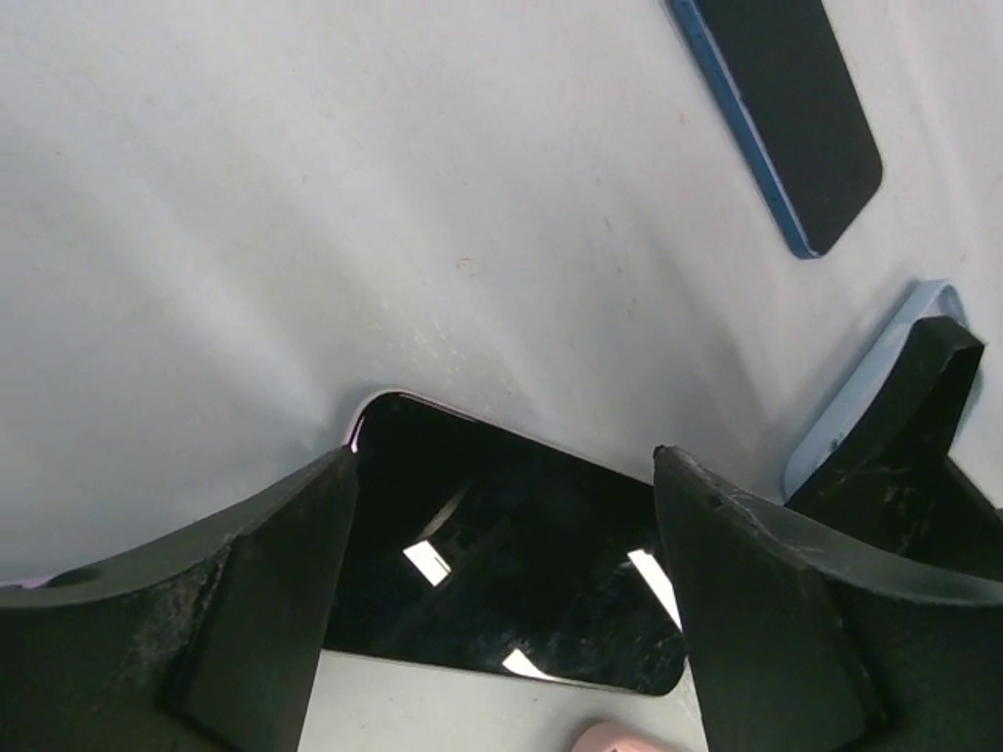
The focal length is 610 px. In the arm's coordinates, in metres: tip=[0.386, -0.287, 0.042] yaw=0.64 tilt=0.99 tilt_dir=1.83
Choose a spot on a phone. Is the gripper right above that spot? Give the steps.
Phone: at (503, 555)
Going straight down, the gripper lands at: (452, 444)
Error right in the image ≈ 0.017 m
Error up in the image ≈ -0.034 m
Image right, in the arm's axes = (cos(yaw), sin(yaw)) = (cos(0.64), sin(0.64)) = (0.802, 0.597)
Image up, in the arm's axes = (-sin(yaw), cos(yaw)) = (-0.597, 0.802)
Move = error right × image right + error up × image up = 0.017 × (0.802, 0.597) + (-0.034) × (-0.597, 0.802) = (0.034, -0.017) m
New position = tip + move = (0.386, -0.287) + (0.034, -0.017) = (0.420, -0.304) m
Length of the move = √(0.034² + (-0.017)²) = 0.038 m
Lined up (within 0.02 m)? 0.038 ≥ 0.02, so no
